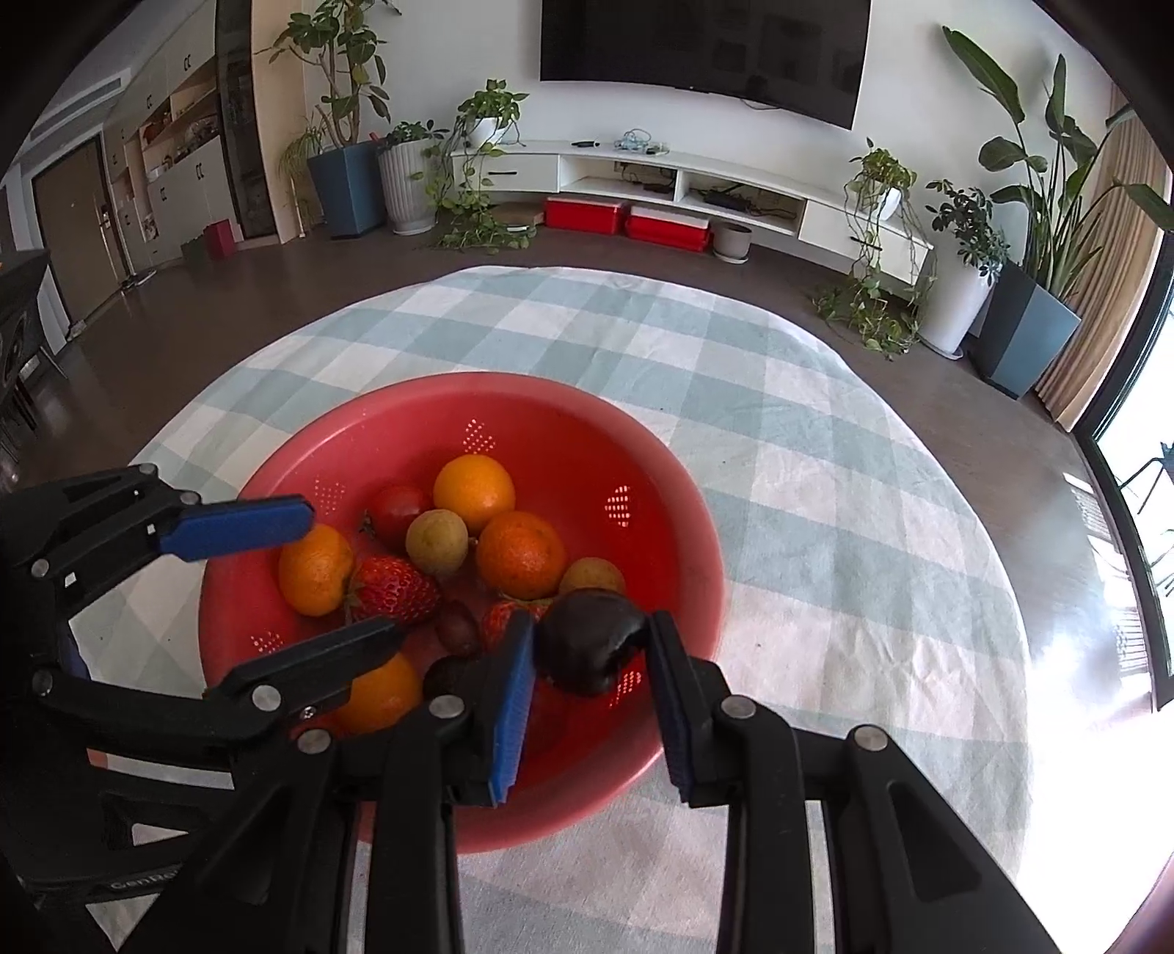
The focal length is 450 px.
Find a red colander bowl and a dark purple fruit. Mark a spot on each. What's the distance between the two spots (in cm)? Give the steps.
Red colander bowl: at (690, 528), depth ≈ 15.5 cm
Dark purple fruit: at (587, 649), depth ≈ 10.7 cm
Difference across the image ≈ 4.6 cm
Depth difference = 15.5 − 10.7 = 4.8 cm
Straight-line distance = √(difference across the image² + depth difference²) = √(4.6² + 4.8²) = 6.6 cm
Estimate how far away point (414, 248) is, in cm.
168.3
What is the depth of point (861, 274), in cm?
134.5
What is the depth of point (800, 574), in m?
0.208
